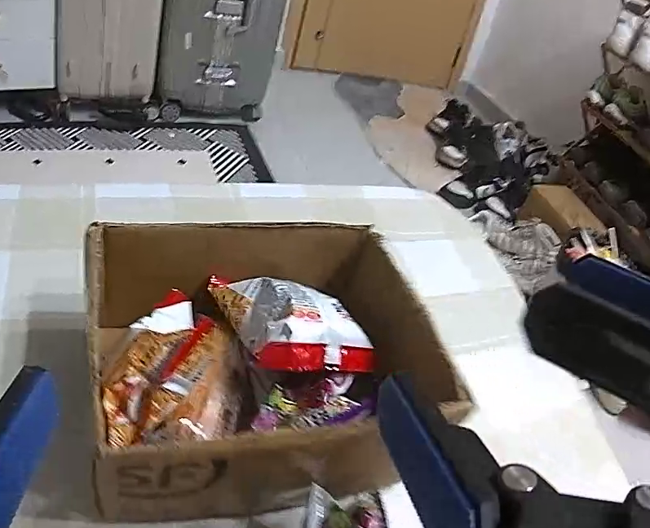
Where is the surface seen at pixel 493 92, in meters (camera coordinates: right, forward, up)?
(0.975, 2.603, 0.929)

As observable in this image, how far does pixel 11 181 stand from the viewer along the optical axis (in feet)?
3.748

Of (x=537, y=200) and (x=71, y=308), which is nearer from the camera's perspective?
(x=71, y=308)

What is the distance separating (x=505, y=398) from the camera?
0.466 metres

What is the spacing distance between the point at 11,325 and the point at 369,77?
236.9 centimetres

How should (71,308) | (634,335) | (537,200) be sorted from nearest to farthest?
(634,335) → (71,308) → (537,200)

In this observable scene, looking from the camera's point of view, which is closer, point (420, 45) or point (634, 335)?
point (634, 335)

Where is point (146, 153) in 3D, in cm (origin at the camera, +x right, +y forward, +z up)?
(-52.1, 139.6, 32.9)

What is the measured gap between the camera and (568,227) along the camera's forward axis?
1.494 m

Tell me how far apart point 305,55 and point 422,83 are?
2.433 ft

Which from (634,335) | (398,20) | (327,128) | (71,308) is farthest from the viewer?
(398,20)

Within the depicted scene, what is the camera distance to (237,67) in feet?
5.015

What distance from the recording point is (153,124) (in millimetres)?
1524

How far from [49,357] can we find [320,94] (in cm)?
190.3

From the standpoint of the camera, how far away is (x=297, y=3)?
6.801 ft

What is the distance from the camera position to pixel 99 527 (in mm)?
272

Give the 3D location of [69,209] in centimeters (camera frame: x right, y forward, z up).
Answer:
(-26.1, 47.0, 5.6)

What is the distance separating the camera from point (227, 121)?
1661mm

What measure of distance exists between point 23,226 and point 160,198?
0.501ft

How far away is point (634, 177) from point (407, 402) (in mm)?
2003

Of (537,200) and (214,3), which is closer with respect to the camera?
(214,3)

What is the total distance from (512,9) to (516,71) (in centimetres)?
35.6

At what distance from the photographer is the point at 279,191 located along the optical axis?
595 millimetres
